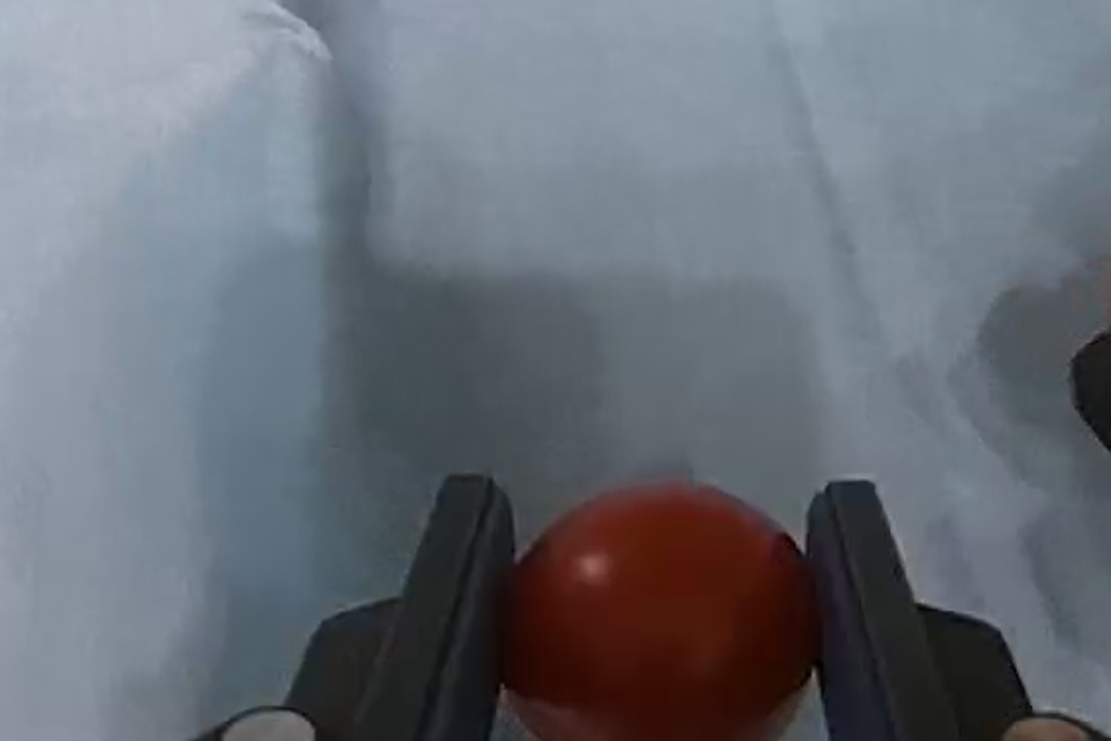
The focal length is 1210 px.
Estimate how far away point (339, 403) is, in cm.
17.3
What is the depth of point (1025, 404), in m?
0.205
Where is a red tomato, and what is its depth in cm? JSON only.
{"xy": [664, 627], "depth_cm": 10.2}
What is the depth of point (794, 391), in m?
0.199
